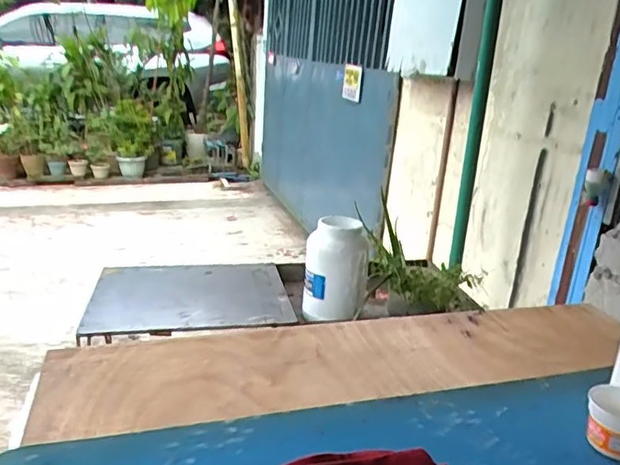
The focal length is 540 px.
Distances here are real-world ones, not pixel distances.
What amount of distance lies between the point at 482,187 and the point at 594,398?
1496 mm

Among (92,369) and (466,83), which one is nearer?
(92,369)

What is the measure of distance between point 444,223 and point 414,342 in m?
1.43

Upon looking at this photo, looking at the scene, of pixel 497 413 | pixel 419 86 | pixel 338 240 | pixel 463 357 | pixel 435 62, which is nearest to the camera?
pixel 497 413

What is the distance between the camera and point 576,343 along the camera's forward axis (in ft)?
3.83

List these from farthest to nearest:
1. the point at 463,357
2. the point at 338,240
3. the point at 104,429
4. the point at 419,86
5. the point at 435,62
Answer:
the point at 419,86 > the point at 435,62 > the point at 338,240 > the point at 463,357 > the point at 104,429

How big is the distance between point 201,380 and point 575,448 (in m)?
0.61

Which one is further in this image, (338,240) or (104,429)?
(338,240)

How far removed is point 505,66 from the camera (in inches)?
80.10

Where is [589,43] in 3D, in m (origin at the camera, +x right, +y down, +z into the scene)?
(0.863, -0.585, 1.682)

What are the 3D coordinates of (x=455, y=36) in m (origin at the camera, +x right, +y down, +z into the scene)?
(0.599, -0.803, 2.235)

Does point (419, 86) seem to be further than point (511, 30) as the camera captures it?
Yes

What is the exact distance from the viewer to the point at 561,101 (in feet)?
6.02

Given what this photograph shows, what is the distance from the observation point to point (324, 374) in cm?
98.6

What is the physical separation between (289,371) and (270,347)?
0.08m

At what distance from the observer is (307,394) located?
922 mm

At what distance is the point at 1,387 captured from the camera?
7.617 feet

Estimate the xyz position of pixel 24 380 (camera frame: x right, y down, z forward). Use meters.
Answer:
(-1.278, 0.663, 2.434)

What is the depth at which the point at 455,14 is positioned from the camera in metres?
2.32

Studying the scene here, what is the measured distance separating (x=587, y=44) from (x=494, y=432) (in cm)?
134.3

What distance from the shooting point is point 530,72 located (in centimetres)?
202.3

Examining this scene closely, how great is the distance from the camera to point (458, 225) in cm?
201.9

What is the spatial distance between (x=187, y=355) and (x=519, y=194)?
4.852 feet
